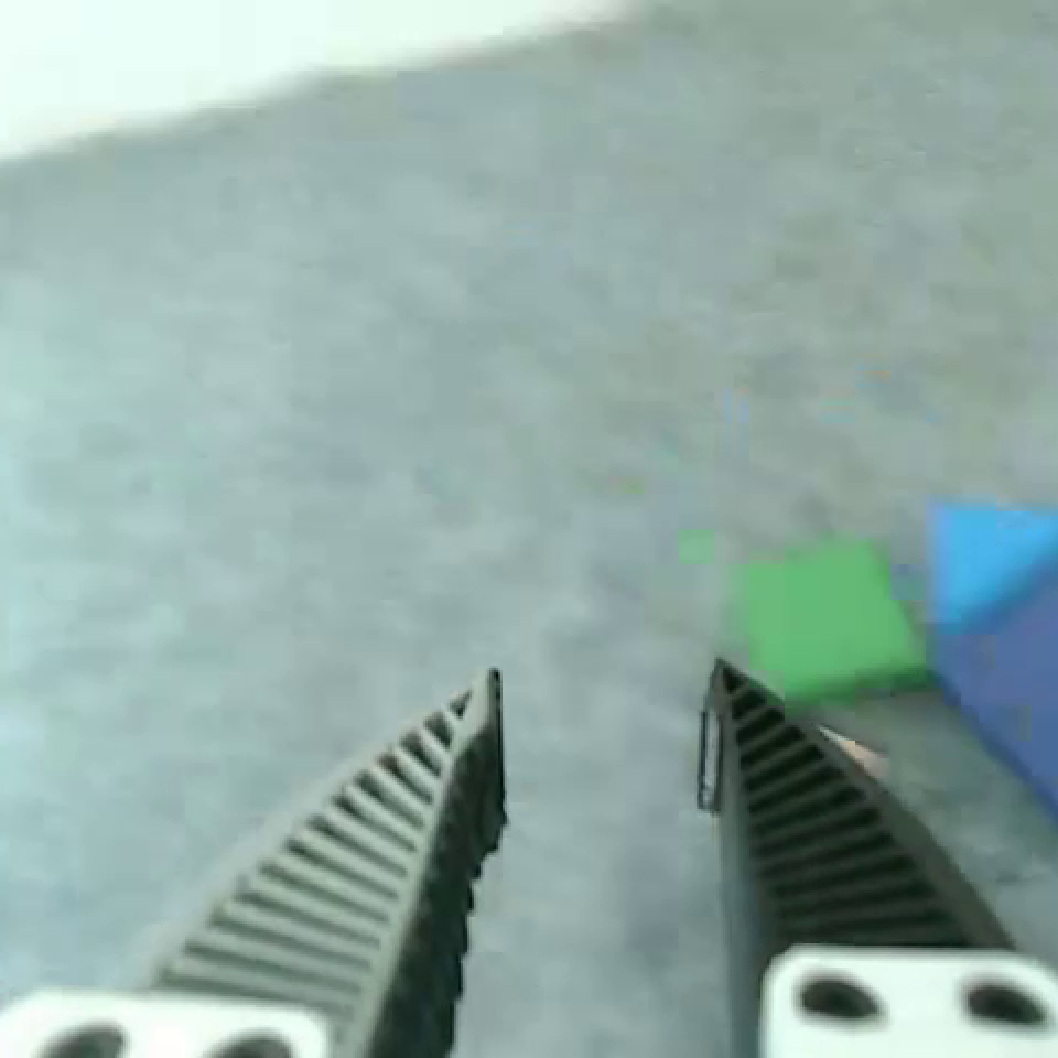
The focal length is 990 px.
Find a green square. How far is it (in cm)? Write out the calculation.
Pixel: (829, 618)
Endpoints: (745, 642), (901, 606)
Span in the image = sqrt((901 - 745)^2 + (642 - 606)^2) = 160 px
Real span: about 3.3 cm
Distance = focal length * real span / span in the image = 990 * 3.3 / 160 = 20.4 cm
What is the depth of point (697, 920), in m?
0.191
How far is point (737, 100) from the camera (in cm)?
31.6
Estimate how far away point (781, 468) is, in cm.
24.1
